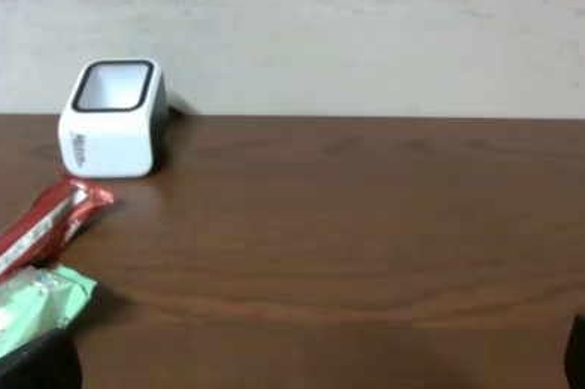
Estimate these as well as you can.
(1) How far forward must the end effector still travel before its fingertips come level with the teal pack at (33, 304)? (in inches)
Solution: 6.0
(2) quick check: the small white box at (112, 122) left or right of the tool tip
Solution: left
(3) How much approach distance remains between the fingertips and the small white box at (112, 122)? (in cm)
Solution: 36.5
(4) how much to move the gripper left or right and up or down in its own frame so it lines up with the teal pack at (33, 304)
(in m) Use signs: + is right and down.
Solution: (-0.162, 0.105)
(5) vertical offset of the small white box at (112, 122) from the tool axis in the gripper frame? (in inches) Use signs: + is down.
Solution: 2.3
